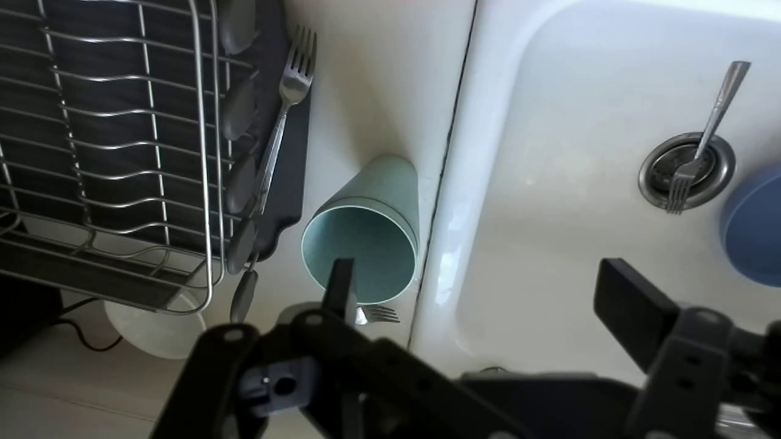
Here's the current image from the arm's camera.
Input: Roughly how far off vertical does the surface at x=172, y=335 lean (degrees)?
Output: 85
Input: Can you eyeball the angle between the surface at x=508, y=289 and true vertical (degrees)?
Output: 82
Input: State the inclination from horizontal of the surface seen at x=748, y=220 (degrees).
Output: 1
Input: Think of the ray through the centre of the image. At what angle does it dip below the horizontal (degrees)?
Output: 61
